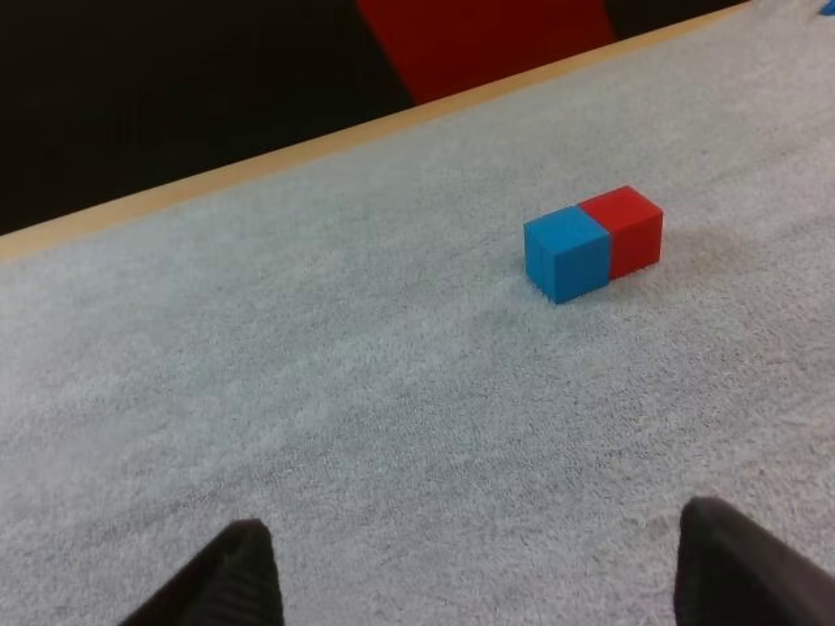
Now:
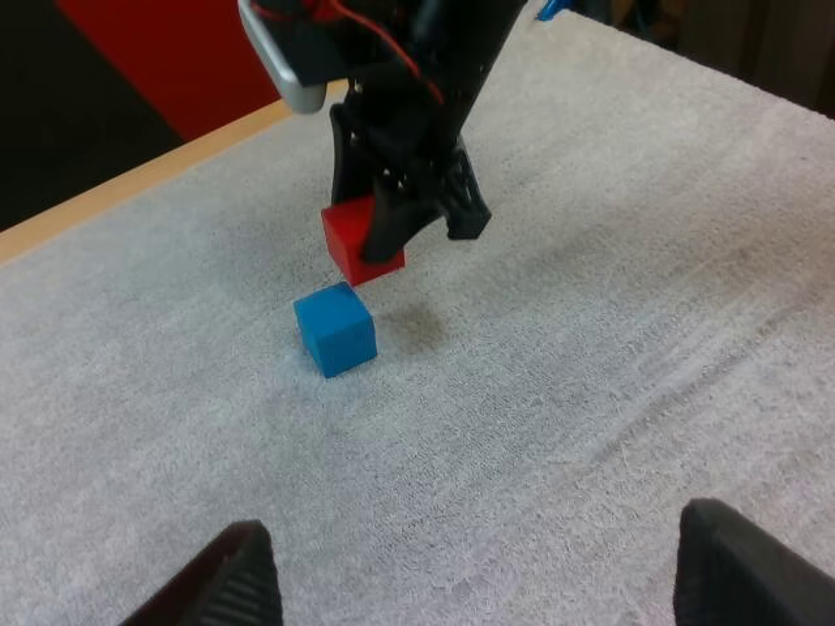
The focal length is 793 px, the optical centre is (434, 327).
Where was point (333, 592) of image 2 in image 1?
[512, 500]
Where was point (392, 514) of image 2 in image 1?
[587, 440]
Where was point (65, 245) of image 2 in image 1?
[312, 170]
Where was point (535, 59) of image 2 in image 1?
[814, 48]
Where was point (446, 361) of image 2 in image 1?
[672, 308]
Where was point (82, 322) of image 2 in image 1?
[314, 231]
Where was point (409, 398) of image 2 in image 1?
[623, 336]
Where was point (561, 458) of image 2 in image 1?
[797, 420]
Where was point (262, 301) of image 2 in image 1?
[484, 233]
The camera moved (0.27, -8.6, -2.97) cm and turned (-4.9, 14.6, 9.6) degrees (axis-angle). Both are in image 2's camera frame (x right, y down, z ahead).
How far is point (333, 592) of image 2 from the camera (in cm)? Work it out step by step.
In image 1: (512, 500)
Lens distortion: small
Corrected for the turn = (512, 500) rotated by (4.9, -14.6, -9.6) degrees = (332, 432)
Disparity in y = 432 − 592 = -160 px
Pixels from centre = 432 − 327 = 105 px
Depth = (focal length × move down − pixels from centre × move ahead) / disparity = (793 × (-8.6) − 105 × (-2.97)) / (-160) = (-6819.8 − (-311.85)) / (-160) = -6507.95 / (-160) = 40.7 cm
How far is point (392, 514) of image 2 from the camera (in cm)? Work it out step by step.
In image 1: (587, 440)
Lens distortion: small
Corrected for the turn = (587, 440) rotated by (4.9, -14.6, -9.6) degrees = (394, 360)
Disparity in y = 360 − 514 = -154 px
Pixels from centre = 360 − 327 = 33 px
Depth = (focal length × move down − pixels from centre × move ahead) / disparity = (793 × (-8.6) − 33 × (-2.97)) / (-154) = (-6819.8 − (-98.01)) / (-154) = -6721.79 / (-154) = 43.6 cm
